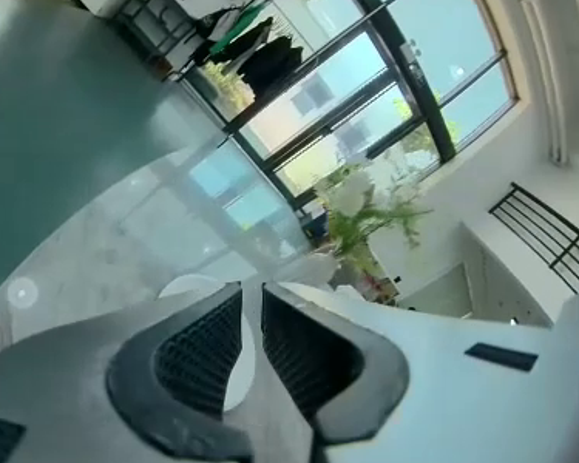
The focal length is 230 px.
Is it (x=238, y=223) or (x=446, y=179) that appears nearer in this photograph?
(x=238, y=223)

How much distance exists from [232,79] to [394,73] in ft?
7.151

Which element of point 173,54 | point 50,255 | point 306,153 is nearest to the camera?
point 50,255

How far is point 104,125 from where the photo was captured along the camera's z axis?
1.024 m

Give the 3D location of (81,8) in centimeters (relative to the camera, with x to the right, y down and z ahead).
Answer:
(-201.2, -208.0, 101.3)

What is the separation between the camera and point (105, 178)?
3.048ft

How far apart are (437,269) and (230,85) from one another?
192.42 inches

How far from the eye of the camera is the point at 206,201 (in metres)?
0.396

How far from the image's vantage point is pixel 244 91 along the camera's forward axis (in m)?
2.587

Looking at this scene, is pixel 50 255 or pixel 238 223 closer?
pixel 50 255

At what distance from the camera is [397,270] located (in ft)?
14.021

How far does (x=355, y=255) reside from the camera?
0.419 metres

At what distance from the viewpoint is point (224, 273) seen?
1.142ft

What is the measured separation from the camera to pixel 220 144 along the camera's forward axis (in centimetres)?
245.6

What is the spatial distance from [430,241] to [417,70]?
9.063 ft

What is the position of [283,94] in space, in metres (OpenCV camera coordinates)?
(-0.036, -1.724, 2.631)

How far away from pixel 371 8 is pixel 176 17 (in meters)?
2.360
